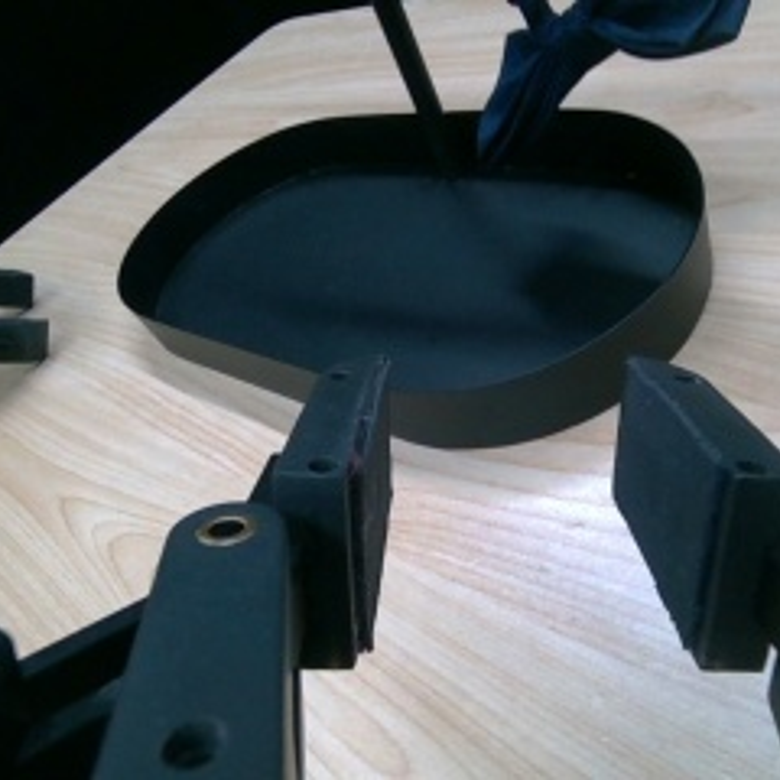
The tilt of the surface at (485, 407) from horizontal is 87 deg.
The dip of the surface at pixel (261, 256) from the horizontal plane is 1 deg.
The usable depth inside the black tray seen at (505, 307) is 0.027 m.
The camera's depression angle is 40 deg.
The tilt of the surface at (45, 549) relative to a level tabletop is 0 deg.
